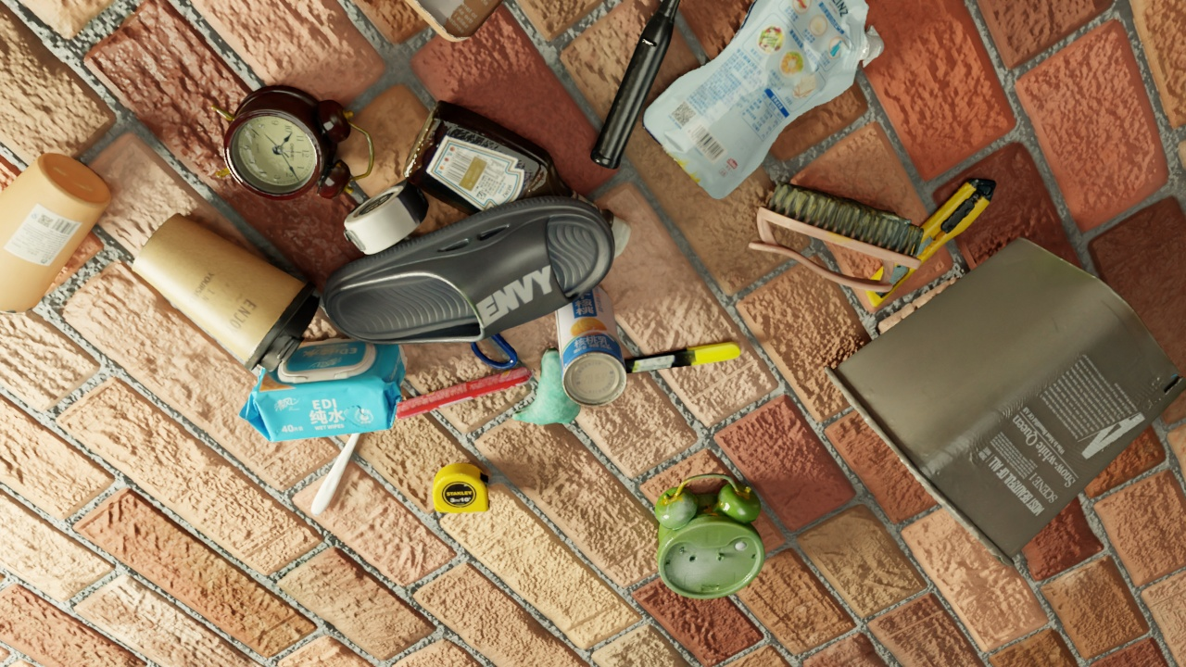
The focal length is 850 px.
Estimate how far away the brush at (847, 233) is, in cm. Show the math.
Opposite edges: (757, 210), (920, 266)
Physical size across the line of sight ≈ 15.2 cm
Size in pixels = √((920 − 757)² + (266 − 210)²) = 172 px
Depth = focal length × physical size ÷ size in pixels = 850 × 15.2 ÷ 172 = 75.1 cm
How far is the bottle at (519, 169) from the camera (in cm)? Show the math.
Opposite edges: (417, 135), (627, 242)
Physical size across the line of sight ≈ 19.9 cm
Size in pixels = √((627 − 417)² + (242 − 135)²) = 236 px
Depth = focal length × physical size ÷ size in pixels = 850 × 19.9 ÷ 236 = 71.7 cm
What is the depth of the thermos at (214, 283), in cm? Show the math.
Opposite edges: (139, 250), (301, 339)
Physical size across the line of sight ≈ 15.8 cm
Size in pixels = √((301 − 139)² + (339 − 250)²) = 185 px
Depth = focal length × physical size ÷ size in pixels = 850 × 15.8 ÷ 185 = 72.6 cm
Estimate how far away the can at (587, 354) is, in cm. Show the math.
Opposite edges: (588, 291), (601, 405)
Physical size across the line of sight ≈ 10.0 cm
Size in pixels = √((601 − 588)² + (405 − 291)²) = 115 px
Depth = focal length × physical size ÷ size in pixels = 850 × 10.0 ÷ 115 = 73.9 cm
